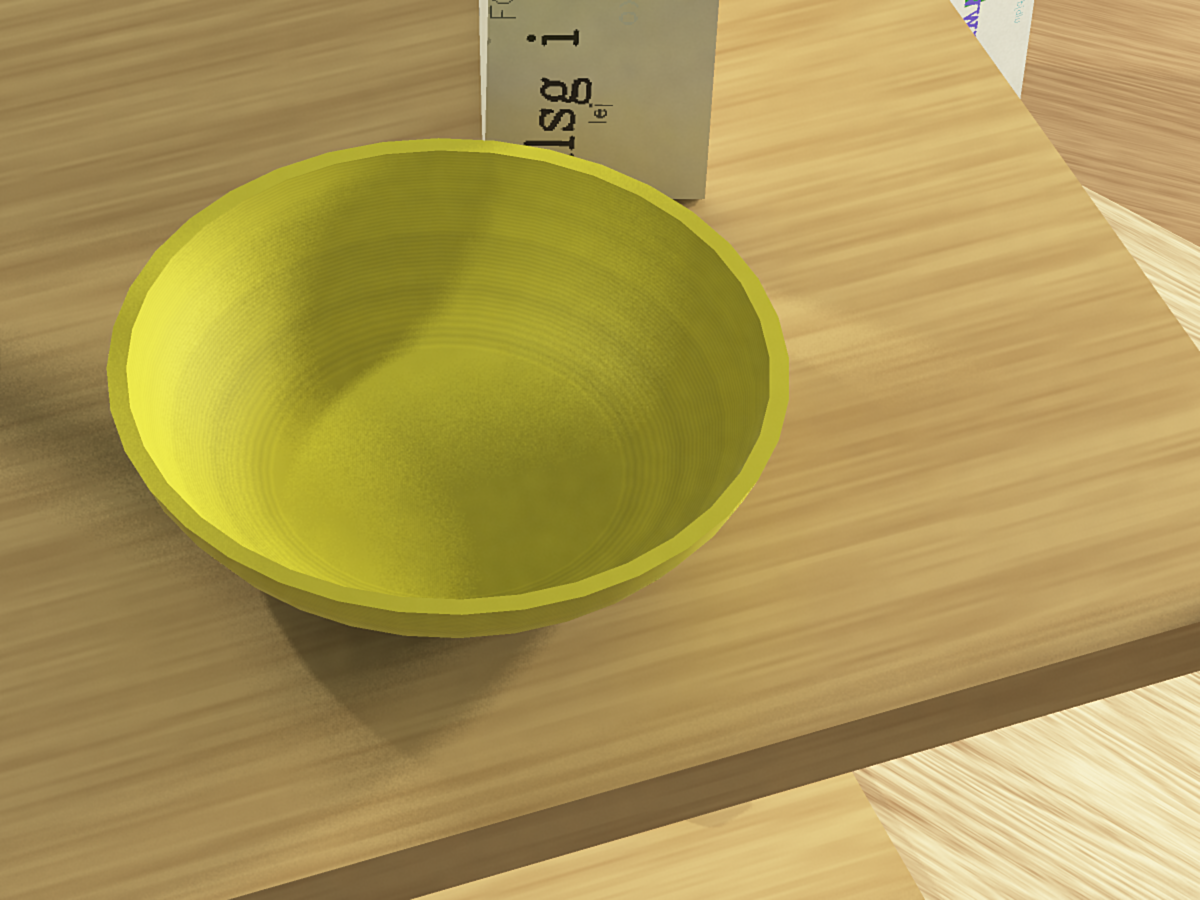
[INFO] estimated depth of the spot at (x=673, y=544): 61.2cm
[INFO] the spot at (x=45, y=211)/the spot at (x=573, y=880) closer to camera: the spot at (x=45, y=211)
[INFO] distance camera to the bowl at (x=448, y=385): 66.7cm
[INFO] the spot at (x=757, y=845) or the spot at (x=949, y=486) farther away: the spot at (x=757, y=845)
